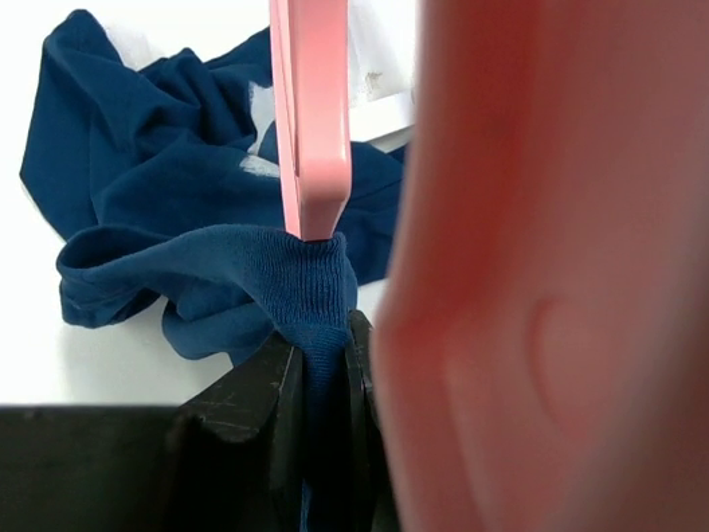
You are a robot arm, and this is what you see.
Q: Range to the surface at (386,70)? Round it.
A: 44 cm
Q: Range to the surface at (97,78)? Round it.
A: 35 cm
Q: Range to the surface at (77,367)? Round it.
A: 36 cm
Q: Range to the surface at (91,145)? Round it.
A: 36 cm
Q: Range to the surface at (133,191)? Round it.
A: 33 cm
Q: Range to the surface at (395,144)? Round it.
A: 43 cm
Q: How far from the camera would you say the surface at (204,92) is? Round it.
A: 35 cm
